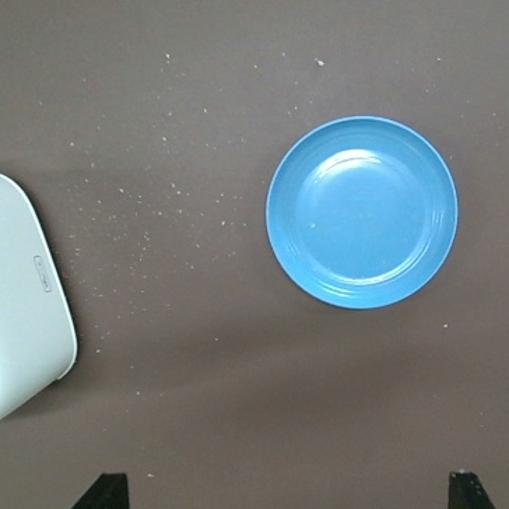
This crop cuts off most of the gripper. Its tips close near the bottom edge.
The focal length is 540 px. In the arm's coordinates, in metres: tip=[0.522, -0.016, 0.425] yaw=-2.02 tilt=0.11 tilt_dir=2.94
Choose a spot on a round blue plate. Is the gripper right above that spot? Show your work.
Round blue plate: at (362, 211)
Going straight down, the gripper lands at: (304, 261)
Error right in the image ≈ 0.063 m
Error up in the image ≈ 0.051 m
Image right, in the arm's axes = (cos(yaw), sin(yaw)) = (cos(-2.02), sin(-2.02)) = (-0.434, -0.901)
Image up, in the arm's axes = (-sin(yaw), cos(yaw)) = (0.901, -0.434)
Move = error right × image right + error up × image up = 0.063 × (-0.434, -0.901) + 0.051 × (0.901, -0.434) = (0.019, -0.079) m
New position = tip + move = (0.522, -0.016) + (0.019, -0.079) = (0.541, -0.095) m
Distance to move = √(0.019² + (-0.079)²) = 0.081 m
Lined up (within 0.02 m)? 0.081 ≥ 0.02, so no
